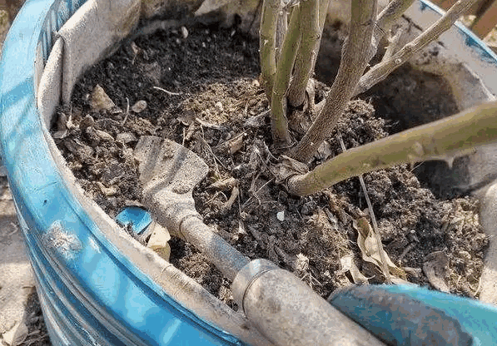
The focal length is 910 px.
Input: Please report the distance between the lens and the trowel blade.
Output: 68.9 centimetres
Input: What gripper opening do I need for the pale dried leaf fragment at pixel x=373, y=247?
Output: 1.6 centimetres
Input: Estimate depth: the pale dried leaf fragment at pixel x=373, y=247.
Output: 68.6 centimetres
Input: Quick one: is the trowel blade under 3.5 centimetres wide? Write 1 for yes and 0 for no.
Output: 0
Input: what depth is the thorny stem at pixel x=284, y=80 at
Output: 66.3 centimetres
